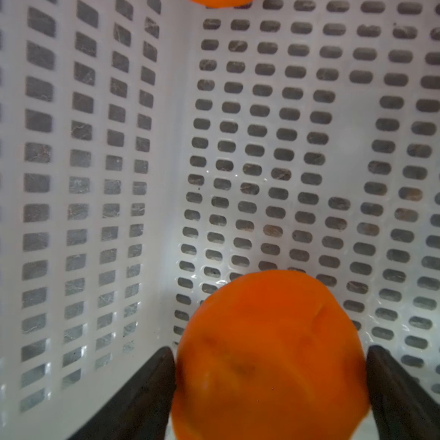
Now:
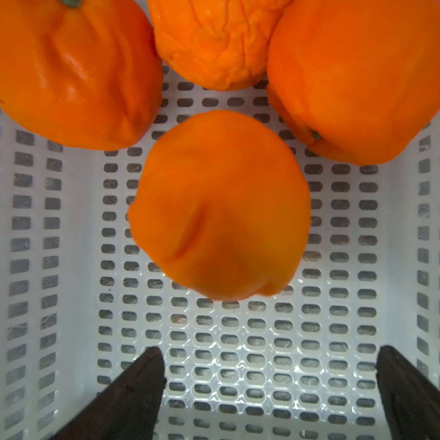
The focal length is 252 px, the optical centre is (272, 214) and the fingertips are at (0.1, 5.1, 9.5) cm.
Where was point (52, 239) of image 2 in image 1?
[147, 96]
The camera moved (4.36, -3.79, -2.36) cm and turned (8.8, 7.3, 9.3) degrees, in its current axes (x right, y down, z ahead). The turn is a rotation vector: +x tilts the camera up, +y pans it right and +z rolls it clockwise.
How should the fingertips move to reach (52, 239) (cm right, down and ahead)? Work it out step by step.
In image 1: (147, 96)
Lens distortion: small, but non-square pixels can throw off triangulation
Depth ≈ 14.8 cm
Right of the camera ≈ -12.9 cm
Down from the camera ≈ 1.3 cm
From the fingertips = (right, down, depth) - fingertips = (-12.9, 1.3, 14.8) - (0.1, 5.1, 9.5) = (-13.0, -3.8, 5.3) cm
If I closed now, would that point be between the fingertips? no
